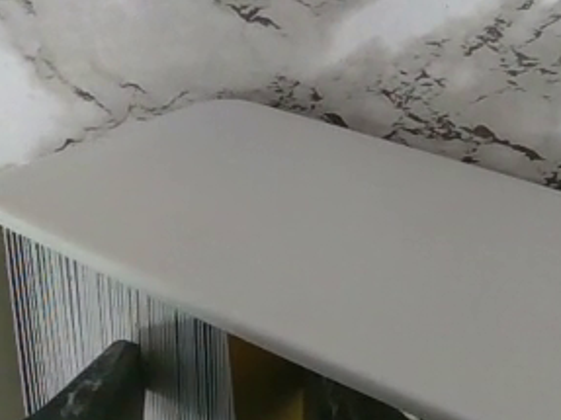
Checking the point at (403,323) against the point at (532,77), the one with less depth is the point at (403,323).
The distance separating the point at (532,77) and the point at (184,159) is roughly 6.5 centimeters.
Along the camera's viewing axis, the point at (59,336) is 15.4 centimeters out.
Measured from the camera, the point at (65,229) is 12.3 centimeters away.
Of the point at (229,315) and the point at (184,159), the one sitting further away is the point at (184,159).
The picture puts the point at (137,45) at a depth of 20.0 centimeters.
